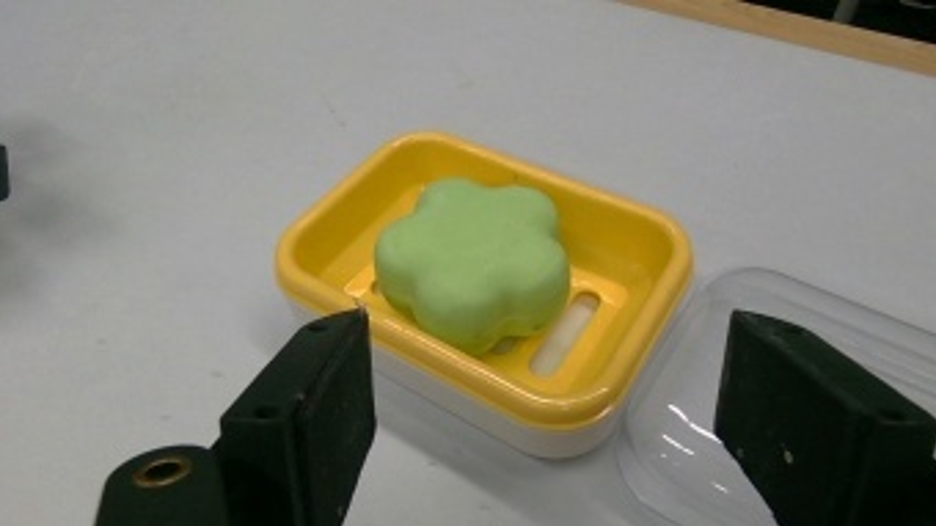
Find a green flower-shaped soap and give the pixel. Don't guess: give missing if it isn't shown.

column 472, row 260

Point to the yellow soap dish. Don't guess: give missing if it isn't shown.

column 337, row 235

